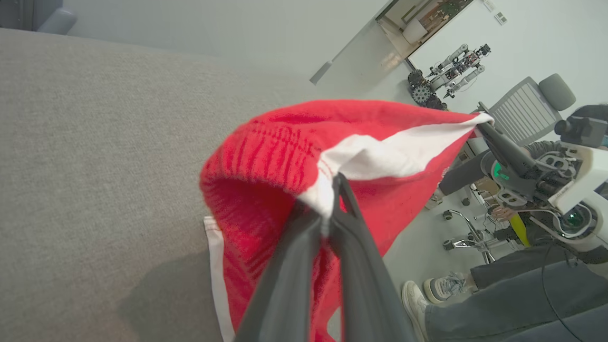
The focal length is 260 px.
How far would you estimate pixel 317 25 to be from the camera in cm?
93.8

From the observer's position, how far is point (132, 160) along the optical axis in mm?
272

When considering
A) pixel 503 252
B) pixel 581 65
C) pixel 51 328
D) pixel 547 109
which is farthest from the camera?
pixel 581 65

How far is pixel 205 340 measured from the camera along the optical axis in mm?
241

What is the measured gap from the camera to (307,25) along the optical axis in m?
0.91

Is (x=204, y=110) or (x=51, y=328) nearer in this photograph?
(x=51, y=328)

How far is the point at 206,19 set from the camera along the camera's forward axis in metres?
0.71

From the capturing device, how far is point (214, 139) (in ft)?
1.16

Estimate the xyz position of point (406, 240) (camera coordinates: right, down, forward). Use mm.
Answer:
(521, 351, 1284)

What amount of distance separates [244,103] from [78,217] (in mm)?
284

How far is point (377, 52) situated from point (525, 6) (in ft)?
6.12

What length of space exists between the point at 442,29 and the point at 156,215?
4.30m

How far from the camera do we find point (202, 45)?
2.554ft

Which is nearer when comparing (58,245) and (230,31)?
(58,245)

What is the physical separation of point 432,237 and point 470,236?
548 mm

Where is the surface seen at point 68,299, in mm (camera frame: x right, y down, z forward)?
(-176, 96, 192)

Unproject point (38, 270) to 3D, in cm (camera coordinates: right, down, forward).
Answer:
(-19.6, 7.3, 18.9)

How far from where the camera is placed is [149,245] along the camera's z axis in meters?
0.24

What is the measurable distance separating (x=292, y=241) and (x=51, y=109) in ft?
1.02

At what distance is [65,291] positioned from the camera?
19.3 cm

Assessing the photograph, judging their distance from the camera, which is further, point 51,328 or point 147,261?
point 147,261

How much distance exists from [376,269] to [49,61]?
1.282 feet

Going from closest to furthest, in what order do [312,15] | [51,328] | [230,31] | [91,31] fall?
[51,328], [91,31], [230,31], [312,15]
